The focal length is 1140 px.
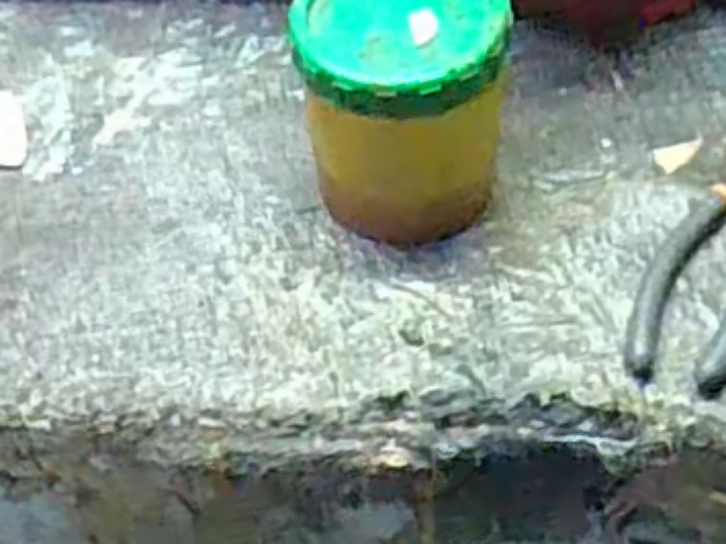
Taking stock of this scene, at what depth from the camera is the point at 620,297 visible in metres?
0.52

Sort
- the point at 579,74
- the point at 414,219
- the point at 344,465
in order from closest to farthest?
the point at 344,465
the point at 414,219
the point at 579,74

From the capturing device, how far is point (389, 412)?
18.83 inches

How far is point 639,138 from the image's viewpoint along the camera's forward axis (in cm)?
59.0

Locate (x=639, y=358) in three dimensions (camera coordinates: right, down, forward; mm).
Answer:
(119, 38, 488)

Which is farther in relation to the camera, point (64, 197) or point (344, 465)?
point (64, 197)

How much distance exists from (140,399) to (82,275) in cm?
8.1

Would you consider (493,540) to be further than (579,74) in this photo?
No

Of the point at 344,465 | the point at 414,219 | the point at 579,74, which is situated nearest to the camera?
the point at 344,465

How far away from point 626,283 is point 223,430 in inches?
7.69

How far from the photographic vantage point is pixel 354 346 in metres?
0.50

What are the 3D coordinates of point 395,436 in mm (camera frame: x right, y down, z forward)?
(14, 70, 478)

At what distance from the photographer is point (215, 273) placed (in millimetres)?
530

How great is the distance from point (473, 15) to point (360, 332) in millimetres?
145

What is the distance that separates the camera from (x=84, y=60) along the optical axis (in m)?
0.64

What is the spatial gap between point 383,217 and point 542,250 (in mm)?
77

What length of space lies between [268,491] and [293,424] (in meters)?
0.03

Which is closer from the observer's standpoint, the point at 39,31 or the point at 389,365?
the point at 389,365

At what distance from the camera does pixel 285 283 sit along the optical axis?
525mm

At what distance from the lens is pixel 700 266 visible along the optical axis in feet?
1.74

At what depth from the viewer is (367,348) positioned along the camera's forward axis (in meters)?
0.50

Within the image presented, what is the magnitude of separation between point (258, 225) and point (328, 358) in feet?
0.29

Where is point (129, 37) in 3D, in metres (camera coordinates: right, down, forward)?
(-0.131, -0.132, 0.657)
